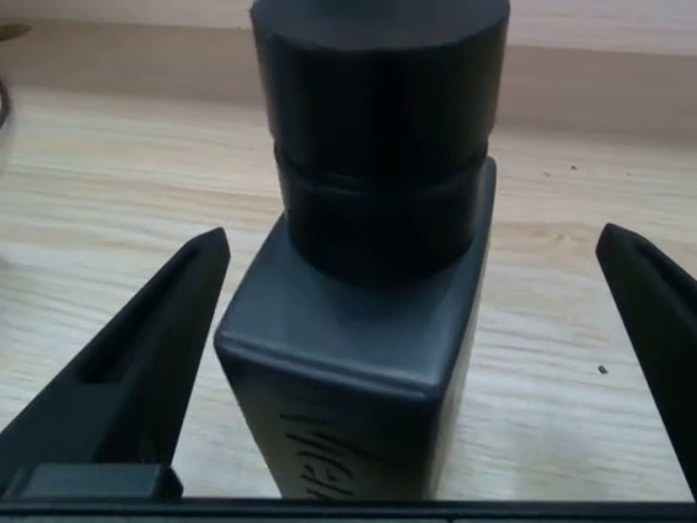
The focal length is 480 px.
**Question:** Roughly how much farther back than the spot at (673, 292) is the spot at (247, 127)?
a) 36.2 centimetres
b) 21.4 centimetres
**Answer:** b

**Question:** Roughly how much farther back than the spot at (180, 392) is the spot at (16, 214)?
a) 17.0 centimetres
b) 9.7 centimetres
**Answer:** a

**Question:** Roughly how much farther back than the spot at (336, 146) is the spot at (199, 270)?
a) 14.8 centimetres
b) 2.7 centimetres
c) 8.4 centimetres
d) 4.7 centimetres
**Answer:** d

